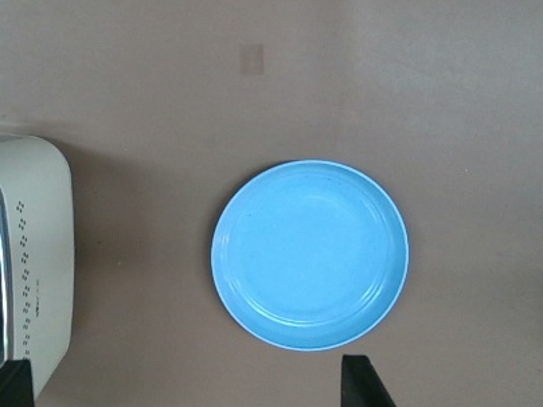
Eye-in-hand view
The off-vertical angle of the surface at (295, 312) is 83 deg.
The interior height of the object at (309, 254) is 1.5 centimeters.
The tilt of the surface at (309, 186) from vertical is 77 deg.
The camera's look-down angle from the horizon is 78 deg.
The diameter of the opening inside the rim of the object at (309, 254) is 18.6 centimeters.
